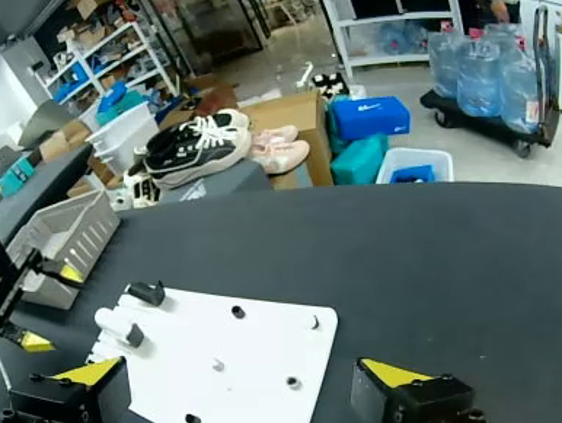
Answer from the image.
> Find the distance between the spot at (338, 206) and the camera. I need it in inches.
about 15.5in
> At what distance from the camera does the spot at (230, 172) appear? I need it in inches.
about 31.2in
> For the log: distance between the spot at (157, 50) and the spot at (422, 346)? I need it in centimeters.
about 369.7cm
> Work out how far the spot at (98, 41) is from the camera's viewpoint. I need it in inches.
about 112.9in
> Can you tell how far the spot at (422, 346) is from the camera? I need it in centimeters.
about 22.9cm
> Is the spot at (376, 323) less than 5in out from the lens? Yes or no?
no
